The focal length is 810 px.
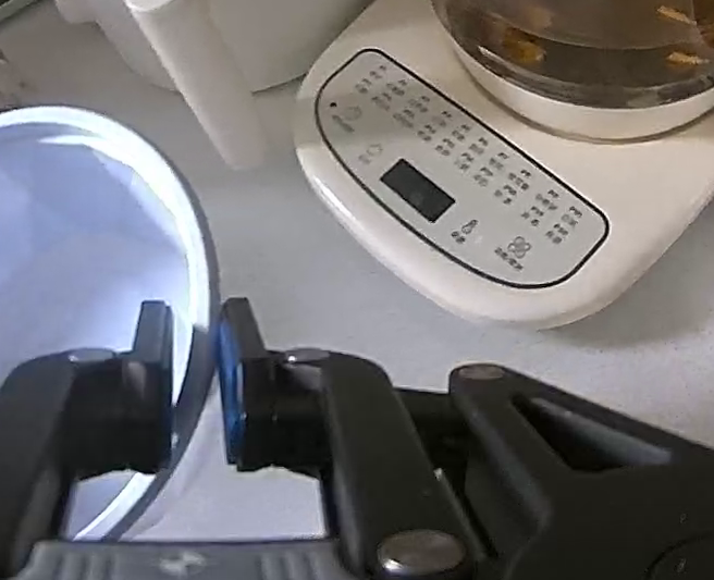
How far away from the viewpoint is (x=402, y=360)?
0.326m

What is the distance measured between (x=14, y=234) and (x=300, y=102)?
0.184m

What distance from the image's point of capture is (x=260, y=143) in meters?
0.342

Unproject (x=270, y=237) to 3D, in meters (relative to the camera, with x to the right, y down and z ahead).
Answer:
(-0.039, -0.023, 0.359)

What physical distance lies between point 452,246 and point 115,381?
0.700 ft

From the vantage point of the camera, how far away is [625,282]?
28.9 cm

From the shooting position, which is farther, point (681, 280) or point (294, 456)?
point (681, 280)

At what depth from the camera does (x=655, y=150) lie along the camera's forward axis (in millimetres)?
301

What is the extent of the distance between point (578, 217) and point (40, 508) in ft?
0.852

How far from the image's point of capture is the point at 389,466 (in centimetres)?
7.8

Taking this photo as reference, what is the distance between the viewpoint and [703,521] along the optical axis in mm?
66

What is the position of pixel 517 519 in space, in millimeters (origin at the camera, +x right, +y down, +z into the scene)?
(16, 22, 74)

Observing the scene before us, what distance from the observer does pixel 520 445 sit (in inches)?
3.23

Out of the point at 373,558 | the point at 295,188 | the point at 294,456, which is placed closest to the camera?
the point at 373,558

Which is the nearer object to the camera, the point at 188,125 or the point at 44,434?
the point at 44,434

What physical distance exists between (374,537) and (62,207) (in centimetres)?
14.3

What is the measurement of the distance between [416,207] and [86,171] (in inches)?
6.40

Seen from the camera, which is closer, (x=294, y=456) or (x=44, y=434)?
(x=44, y=434)

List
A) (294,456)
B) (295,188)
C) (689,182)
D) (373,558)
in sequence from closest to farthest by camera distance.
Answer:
(373,558)
(294,456)
(689,182)
(295,188)

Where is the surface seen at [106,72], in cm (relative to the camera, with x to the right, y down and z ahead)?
(-13.8, -12.0, 41.9)

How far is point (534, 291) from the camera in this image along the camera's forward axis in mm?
290

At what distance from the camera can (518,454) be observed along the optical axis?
8.0 cm
